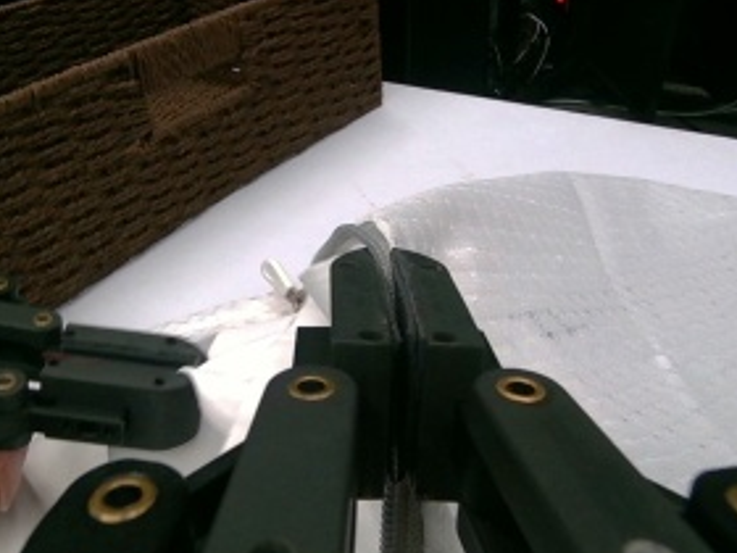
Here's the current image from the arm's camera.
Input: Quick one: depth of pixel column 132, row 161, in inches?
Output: 13.5 in
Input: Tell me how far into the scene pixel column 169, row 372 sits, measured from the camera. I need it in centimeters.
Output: 16.6 cm
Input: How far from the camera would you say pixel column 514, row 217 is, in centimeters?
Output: 21.6 cm
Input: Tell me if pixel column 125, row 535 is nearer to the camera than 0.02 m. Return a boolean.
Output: false
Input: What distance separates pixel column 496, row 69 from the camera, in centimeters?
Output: 166.4 cm
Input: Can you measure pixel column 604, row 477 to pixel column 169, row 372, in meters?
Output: 0.136 m
